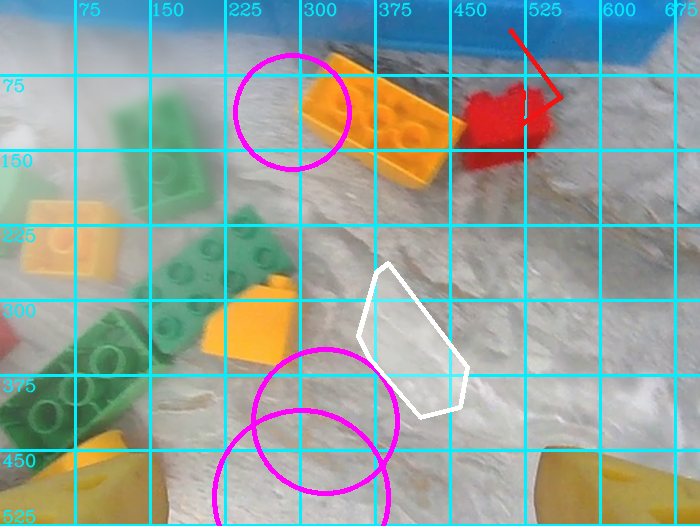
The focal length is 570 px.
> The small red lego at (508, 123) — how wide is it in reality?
approximately 35 millimetres
